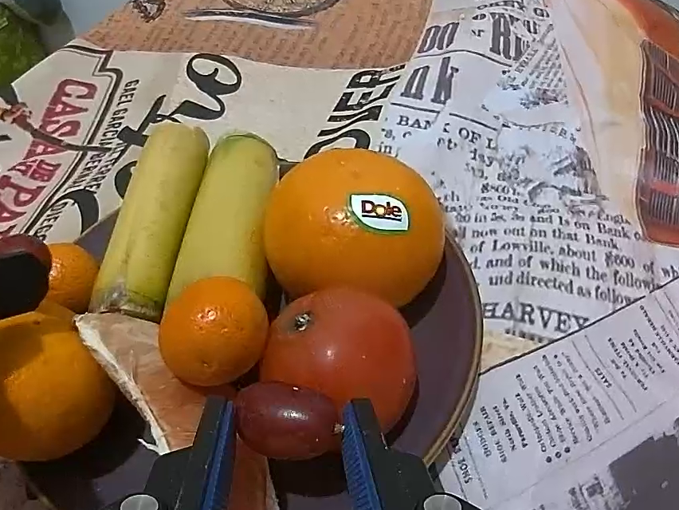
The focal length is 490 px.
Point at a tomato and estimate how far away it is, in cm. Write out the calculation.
Pixel: (343, 344)
Endpoints: (275, 320), (416, 378)
Size in pixels = √((416 − 275)² + (378 − 320)²) = 152 px
True size ≈ 4.6 cm
Distance from the camera = focal length × true size / size in pixels = 490 × 4.6 / 152 = 14.8 cm
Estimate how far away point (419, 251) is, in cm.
16.0
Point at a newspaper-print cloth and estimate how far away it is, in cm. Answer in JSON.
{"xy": [582, 142], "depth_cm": 24.1}
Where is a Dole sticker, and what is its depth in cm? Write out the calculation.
Pixel: (386, 214)
Endpoints: (351, 213), (408, 213)
Size in pixels = 408 − 351 = 57 px
True size ≈ 1.9 cm
Distance from the camera = focal length × true size / size in pixels = 490 × 1.9 / 57 = 16.3 cm
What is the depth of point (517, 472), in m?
0.145
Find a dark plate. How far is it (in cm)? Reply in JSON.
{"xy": [107, 470], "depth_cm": 16.3}
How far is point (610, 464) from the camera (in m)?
0.137
